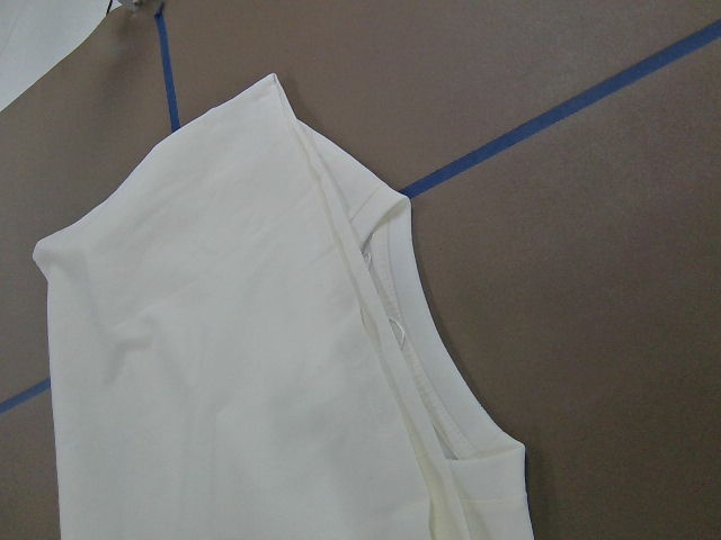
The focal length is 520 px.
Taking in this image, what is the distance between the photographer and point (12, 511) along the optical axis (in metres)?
0.434

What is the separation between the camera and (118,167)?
1.675 feet

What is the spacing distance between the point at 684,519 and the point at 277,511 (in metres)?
0.215

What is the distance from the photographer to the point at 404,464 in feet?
0.953

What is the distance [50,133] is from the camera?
59.3 cm

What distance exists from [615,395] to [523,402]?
0.045m

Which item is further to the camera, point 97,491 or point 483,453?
point 97,491

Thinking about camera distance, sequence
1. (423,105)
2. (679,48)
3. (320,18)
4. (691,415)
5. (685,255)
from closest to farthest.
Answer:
1. (691,415)
2. (685,255)
3. (679,48)
4. (423,105)
5. (320,18)

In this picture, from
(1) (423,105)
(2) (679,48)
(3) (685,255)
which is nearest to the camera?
(3) (685,255)

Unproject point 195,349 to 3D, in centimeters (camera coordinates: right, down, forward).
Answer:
(-12.4, 6.0, 38.8)

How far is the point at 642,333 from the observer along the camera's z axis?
0.259 meters

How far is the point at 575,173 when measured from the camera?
0.299 metres

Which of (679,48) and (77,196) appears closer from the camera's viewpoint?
(679,48)

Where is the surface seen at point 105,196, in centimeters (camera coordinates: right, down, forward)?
(-25.0, -7.0, 50.7)

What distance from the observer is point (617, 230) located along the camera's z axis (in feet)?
0.915

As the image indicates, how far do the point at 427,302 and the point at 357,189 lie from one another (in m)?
0.098

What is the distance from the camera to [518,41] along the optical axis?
1.122 feet

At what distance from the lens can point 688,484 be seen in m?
0.233

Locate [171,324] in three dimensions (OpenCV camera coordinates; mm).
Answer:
(-148, 44, 407)

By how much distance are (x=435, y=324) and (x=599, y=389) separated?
0.311ft

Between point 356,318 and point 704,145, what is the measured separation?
21.5 centimetres

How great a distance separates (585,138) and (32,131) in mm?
613

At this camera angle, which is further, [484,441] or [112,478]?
[112,478]
